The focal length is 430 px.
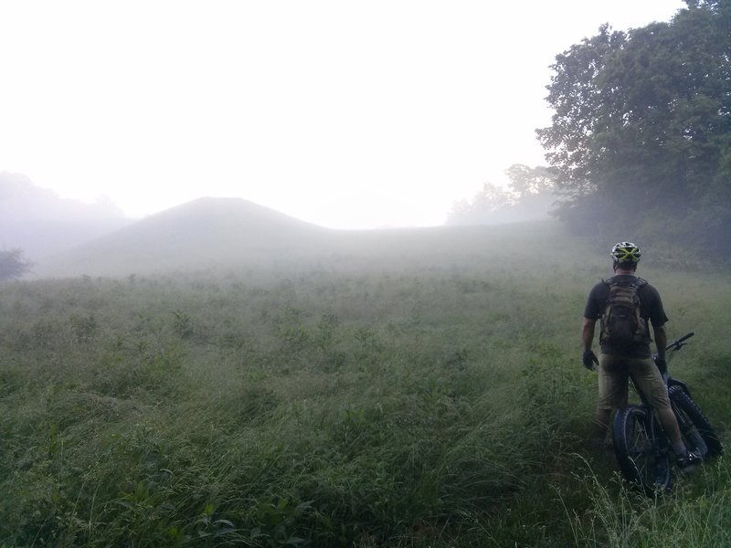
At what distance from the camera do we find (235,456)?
3734 millimetres

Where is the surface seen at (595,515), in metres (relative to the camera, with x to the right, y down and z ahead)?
(1.90, 1.99, 3.54)

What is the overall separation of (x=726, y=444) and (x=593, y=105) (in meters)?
27.7

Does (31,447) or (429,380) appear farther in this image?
(429,380)

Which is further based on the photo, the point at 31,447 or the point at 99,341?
the point at 99,341

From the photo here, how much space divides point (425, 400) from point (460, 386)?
76 cm

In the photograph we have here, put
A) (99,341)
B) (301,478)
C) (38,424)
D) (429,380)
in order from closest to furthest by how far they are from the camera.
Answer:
(301,478)
(38,424)
(429,380)
(99,341)

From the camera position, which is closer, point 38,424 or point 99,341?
point 38,424

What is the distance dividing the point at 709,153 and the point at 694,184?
1555mm

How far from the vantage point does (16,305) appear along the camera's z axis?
10844 mm

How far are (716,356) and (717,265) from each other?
16.3 metres

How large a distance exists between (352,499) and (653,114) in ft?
88.1

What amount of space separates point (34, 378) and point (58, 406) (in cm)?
134

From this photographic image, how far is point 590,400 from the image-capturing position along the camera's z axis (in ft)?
17.6

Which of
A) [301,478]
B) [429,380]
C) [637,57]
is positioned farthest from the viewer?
[637,57]

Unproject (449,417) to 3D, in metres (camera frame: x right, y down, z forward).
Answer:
(0.93, 1.60, 4.77)

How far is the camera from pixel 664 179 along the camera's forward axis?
23.3 meters

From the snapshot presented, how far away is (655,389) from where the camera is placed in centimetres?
434

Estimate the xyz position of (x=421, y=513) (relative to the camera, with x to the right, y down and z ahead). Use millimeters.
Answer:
(463, 1975, 3533)

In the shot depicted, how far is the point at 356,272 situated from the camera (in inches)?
768

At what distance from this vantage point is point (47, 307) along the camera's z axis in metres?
11.0

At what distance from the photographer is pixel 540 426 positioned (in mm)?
4750

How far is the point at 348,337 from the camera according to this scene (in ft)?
27.0
